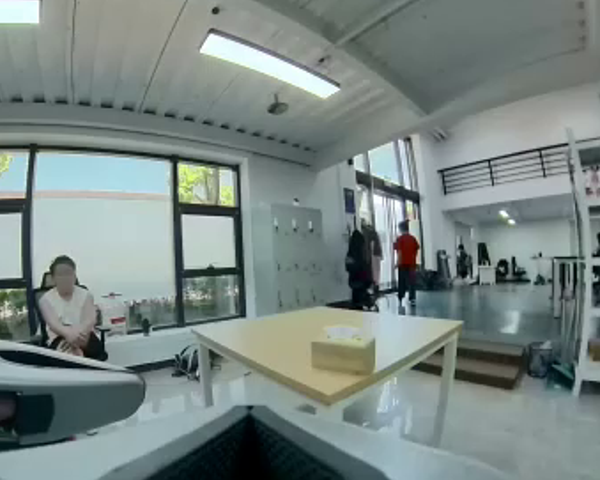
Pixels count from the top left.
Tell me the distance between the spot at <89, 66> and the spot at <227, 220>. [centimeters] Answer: 232.1 centimeters
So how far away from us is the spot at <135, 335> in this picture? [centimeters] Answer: Approximately 239.6 centimeters.
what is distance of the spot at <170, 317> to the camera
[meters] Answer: Close to 2.805 meters.
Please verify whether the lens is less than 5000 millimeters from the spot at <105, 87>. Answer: yep
